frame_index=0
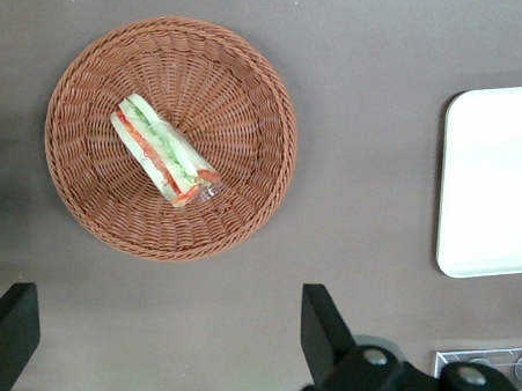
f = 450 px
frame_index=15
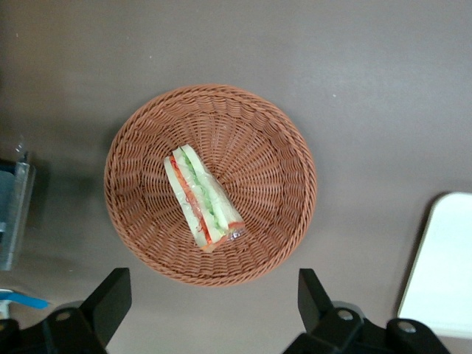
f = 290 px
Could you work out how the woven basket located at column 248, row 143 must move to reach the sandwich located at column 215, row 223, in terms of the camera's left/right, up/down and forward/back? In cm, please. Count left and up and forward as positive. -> [+4.1, -10.4, -7.5]
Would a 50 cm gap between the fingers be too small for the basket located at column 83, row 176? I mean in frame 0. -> no
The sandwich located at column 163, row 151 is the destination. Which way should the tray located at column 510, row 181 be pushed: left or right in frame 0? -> left
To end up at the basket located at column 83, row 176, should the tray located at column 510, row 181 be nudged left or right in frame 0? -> left
